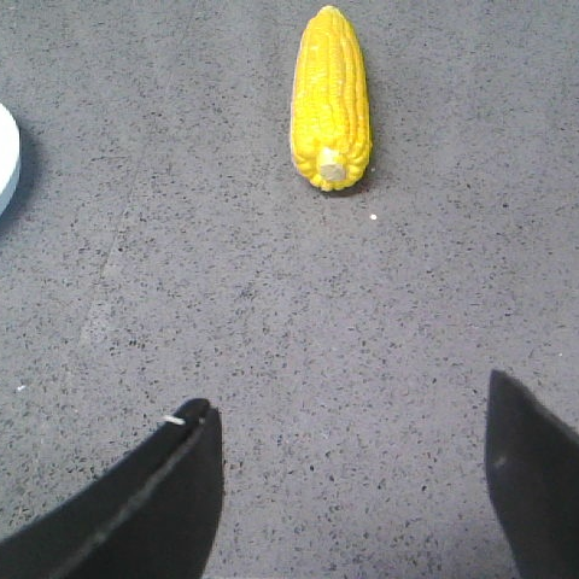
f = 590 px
Question: Answer right or left: which side of the gripper is the corn on in the image?
Answer: left

Question: Quick question: up or down in the image to get the gripper away from the corn?
Answer: down

